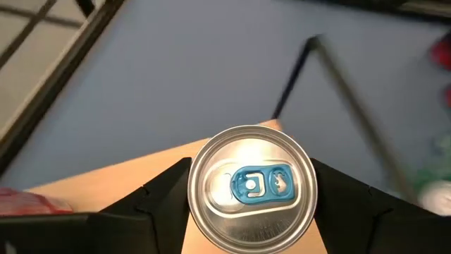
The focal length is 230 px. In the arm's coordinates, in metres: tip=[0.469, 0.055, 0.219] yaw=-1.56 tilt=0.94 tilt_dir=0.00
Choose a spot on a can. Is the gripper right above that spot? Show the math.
Can: pixel (251, 185)
Going straight down, the gripper lands at: (248, 169)
Error right in the picture ≈ 0.001 m
Error up in the picture ≈ -0.008 m
Picture right, in the arm's axes = (cos(yaw), sin(yaw)) = (cos(-1.56), sin(-1.56)) = (0.011, -1.000)
Picture up, in the arm's axes = (-sin(yaw), cos(yaw)) = (1.000, 0.011)
Move = error right × picture right + error up × picture up = 0.001 × (0.011, -1.000) + (-0.008) × (1.000, 0.011) = (-0.008, -0.001) m
Target = tip + move = (0.469, 0.055) + (-0.008, -0.001) = (0.461, 0.054) m
Length of the move = √((-0.008)² + (-0.001)²) = 0.008 m
Lined up (within 0.02 m)? 0.008 < 0.02, so yes
